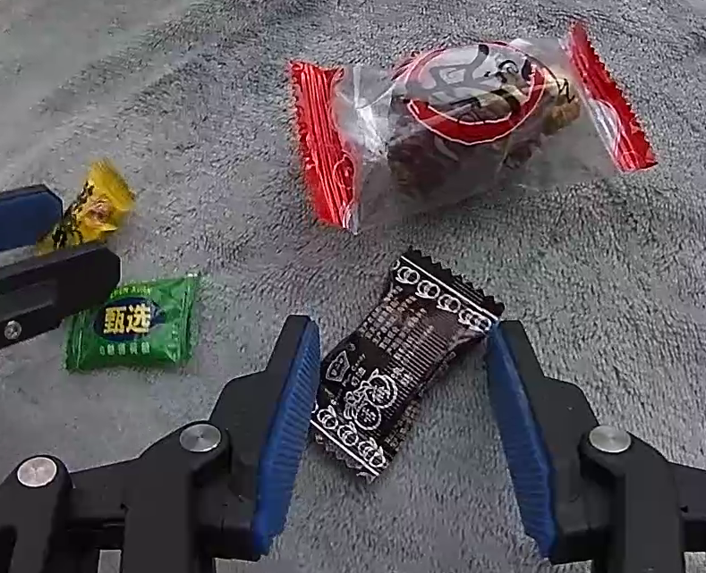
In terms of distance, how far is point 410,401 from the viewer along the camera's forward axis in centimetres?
12.0

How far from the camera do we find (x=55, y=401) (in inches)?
5.61

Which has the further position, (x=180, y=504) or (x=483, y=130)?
(x=483, y=130)

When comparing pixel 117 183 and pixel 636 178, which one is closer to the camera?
pixel 636 178

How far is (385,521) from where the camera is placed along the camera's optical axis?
0.389ft

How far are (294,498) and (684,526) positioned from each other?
85 mm

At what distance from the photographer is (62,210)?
0.512ft

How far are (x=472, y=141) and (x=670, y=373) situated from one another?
0.237 ft

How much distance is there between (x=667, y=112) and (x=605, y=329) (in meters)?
0.07

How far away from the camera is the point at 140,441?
135mm

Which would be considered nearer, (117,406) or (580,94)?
(580,94)

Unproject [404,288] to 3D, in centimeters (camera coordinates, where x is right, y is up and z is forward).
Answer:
(1.2, 0.0, 12.8)

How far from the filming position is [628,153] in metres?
0.11

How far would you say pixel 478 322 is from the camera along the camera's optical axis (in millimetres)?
124

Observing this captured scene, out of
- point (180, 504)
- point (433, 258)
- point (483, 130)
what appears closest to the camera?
point (180, 504)

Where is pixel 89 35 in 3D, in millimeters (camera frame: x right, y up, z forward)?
(-108, 95, 186)

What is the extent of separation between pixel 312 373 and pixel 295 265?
3.4cm

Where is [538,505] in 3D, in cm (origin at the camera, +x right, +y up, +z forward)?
(2.7, -3.4, 7.5)

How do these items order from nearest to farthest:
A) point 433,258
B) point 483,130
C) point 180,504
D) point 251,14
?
point 180,504
point 483,130
point 433,258
point 251,14

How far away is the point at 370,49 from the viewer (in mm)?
157

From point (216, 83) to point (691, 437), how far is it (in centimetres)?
16.8

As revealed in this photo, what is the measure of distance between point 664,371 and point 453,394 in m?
0.05

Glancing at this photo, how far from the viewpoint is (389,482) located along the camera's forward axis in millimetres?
121
